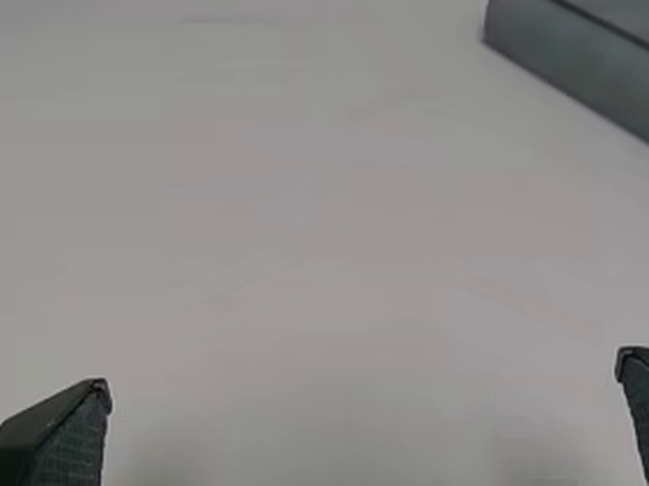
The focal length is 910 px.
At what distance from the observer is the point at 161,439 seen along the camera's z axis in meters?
0.186

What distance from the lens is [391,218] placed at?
0.843 feet

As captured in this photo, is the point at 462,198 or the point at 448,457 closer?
the point at 448,457

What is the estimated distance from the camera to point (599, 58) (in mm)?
310

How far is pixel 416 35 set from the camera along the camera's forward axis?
35.5 cm

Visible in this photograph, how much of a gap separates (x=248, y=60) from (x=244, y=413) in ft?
0.561

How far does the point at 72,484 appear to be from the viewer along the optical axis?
0.356 feet

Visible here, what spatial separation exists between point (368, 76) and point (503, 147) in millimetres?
60

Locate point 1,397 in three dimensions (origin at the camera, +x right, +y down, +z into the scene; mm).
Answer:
(-71, 34, 192)

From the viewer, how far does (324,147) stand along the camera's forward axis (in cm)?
28.5

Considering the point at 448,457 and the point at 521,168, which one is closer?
the point at 448,457

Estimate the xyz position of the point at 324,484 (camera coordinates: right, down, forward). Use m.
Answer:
(0.000, 0.049, 0.179)

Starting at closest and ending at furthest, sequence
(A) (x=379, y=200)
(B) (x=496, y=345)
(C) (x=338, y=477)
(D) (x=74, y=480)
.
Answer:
(D) (x=74, y=480) < (C) (x=338, y=477) < (B) (x=496, y=345) < (A) (x=379, y=200)

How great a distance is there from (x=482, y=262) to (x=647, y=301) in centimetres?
4.3

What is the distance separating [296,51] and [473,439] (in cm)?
18.9

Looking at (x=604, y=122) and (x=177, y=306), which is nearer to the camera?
(x=177, y=306)

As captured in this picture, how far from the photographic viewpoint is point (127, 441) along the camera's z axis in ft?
0.605

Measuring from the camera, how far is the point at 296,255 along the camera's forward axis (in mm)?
241

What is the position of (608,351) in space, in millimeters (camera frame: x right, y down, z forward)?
(69, 27, 217)

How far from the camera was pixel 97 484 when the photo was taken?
0.393 feet

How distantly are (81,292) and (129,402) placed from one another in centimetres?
4.2

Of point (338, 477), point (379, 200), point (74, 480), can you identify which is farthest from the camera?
point (379, 200)

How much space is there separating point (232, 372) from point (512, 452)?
0.065 meters
